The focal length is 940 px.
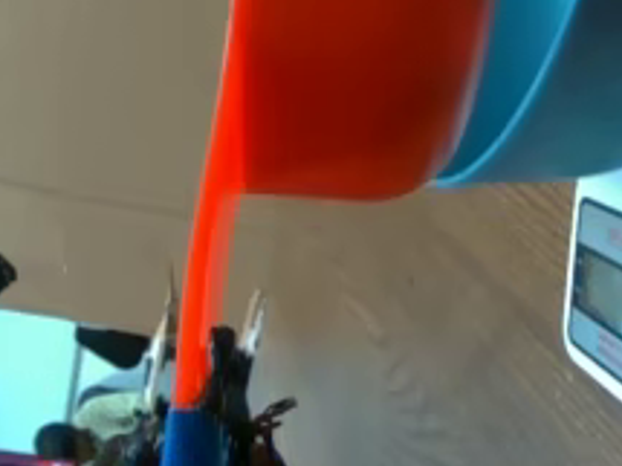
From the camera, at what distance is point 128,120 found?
104.7 cm

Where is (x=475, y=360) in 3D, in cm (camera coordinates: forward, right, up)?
(49.2, 8.1, -6.3)

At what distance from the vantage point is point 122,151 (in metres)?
1.060

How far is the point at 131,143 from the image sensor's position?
1.058m

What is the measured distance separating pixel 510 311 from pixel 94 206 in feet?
2.344

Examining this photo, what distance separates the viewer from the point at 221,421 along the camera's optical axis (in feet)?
0.284

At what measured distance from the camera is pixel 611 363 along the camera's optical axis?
33.6cm

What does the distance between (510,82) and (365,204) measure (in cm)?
41.5

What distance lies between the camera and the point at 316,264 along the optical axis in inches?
34.19

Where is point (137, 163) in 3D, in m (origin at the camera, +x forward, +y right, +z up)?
(1.069, -0.201, 0.081)

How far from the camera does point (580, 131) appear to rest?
0.748 ft

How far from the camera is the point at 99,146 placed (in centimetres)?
105.3

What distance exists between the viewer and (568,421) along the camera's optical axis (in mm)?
393

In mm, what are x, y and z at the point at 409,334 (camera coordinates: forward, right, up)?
(598, 59, -61)

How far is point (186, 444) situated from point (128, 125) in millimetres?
997
